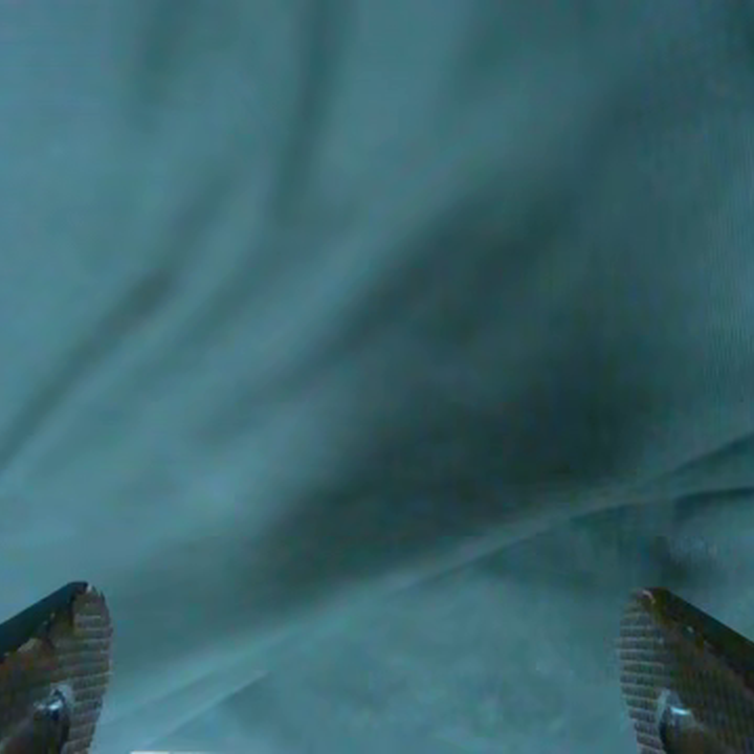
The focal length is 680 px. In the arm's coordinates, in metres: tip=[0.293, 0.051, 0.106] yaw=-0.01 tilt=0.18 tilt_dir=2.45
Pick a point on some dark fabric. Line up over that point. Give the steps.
Dark fabric: at (455, 315)
Going straight down, the gripper lands at: (418, 372)
Offset right in the image ≈ 0.010 m
Offset up in the image ≈ 0.018 m
Image right, in the arm's axes = (cos(yaw), sin(yaw)) = (cos(-0.01), sin(-0.01)) = (1.000, -0.010)
Image up, in the arm's axes = (-sin(yaw), cos(yaw)) = (0.010, 1.000)
Move = offset right × image right + offset up × image up = 0.010 × (1.000, -0.010) + 0.018 × (0.010, 1.000) = (0.010, 0.018) m
Goal = tip + move = (0.293, 0.051) + (0.010, 0.018) = (0.303, 0.069) m
Distance to move = √(0.010² + 0.018²) = 0.021 m
Lined up to begin with (within 0.02 m)? 0.021 ≥ 0.02, so no
